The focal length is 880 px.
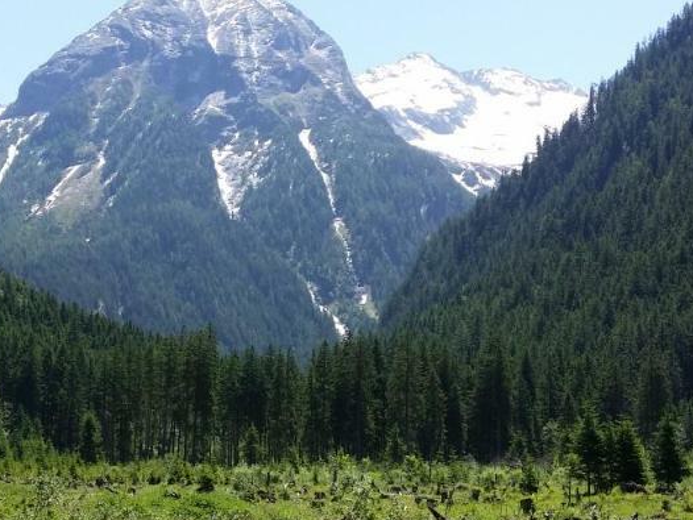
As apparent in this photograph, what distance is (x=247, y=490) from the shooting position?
5488cm

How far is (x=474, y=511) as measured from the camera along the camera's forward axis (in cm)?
4369

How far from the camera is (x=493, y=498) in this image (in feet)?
174

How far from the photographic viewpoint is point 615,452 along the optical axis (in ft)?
221

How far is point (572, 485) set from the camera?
67.7m

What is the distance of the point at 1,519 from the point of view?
36899 mm

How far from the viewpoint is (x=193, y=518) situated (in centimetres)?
4133

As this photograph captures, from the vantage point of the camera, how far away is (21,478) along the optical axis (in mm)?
70242

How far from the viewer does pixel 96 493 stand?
171 feet
